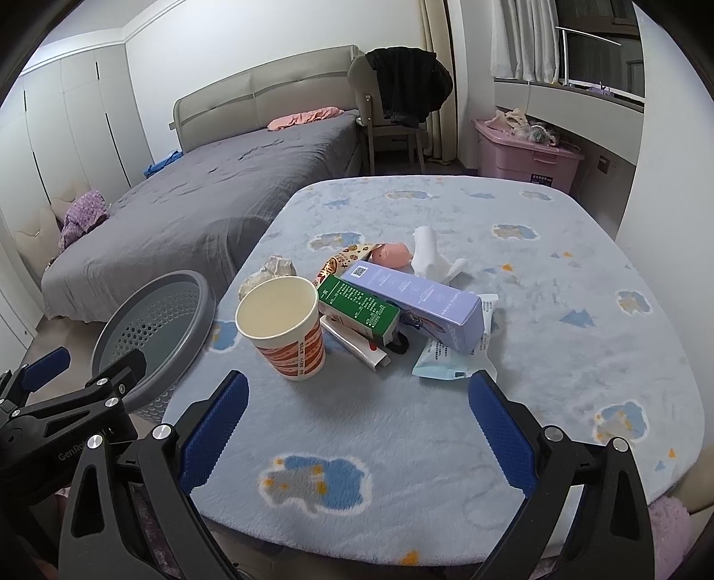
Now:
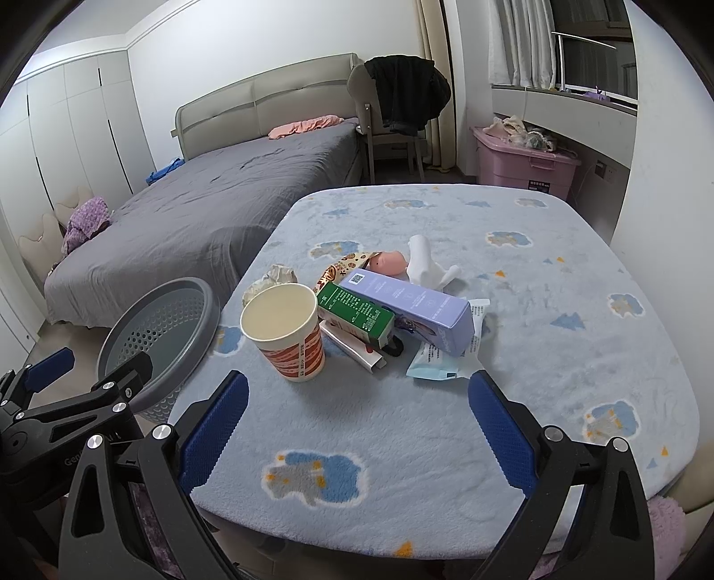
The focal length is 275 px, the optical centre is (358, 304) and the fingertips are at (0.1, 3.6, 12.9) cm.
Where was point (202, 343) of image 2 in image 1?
[197, 339]
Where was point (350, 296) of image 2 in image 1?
[352, 289]
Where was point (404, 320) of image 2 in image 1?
[410, 315]
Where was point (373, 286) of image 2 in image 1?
[377, 279]
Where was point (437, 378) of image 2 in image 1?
[445, 378]
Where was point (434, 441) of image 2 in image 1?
[441, 445]
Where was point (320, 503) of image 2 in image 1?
[321, 510]
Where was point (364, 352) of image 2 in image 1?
[367, 349]
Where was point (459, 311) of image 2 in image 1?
[470, 307]
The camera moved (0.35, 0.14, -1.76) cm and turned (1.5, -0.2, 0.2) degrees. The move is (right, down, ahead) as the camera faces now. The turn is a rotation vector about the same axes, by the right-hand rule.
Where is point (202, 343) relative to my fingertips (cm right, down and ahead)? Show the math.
Match in image 1: (197, 339)
Lens distortion: too large to triangulate
Depth by eye ≈ 30.9 cm
Right of the camera ≈ -19.9 cm
Down from the camera ≈ 5.0 cm
Offset = (right, down, depth) − fingertips = (-19.9, 5.0, 30.9) − (0.1, 3.6, 12.9) = (-20.0, 1.4, 18.0) cm
Between the fingers? no
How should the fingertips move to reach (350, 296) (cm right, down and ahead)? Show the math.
Match in image 1: (352, 289)
Lens distortion: small
Without the rotation = (352, 289) rotated by (-1.5, 0.2, -0.2) degrees = (353, 296)
Disparity in x = 353 − 350 = 3 px, too small to triangulate
Depth by eye ≈ 27.4 cm
Right of the camera = (x − centre x) × depth ÷ focal length = (350 − 358) × 27.4 ÷ 275 = -0.8 cm
Down from the camera = (y − centre y) × depth ÷ focal length = (296 − 304) × 27.4 ÷ 275 = -0.8 cm
Offset = (right, down, depth) − fingertips = (-0.8, -0.8, 27.4) − (0.1, 3.6, 12.9) = (-0.9, -4.4, 14.5) cm
Between the fingers? no
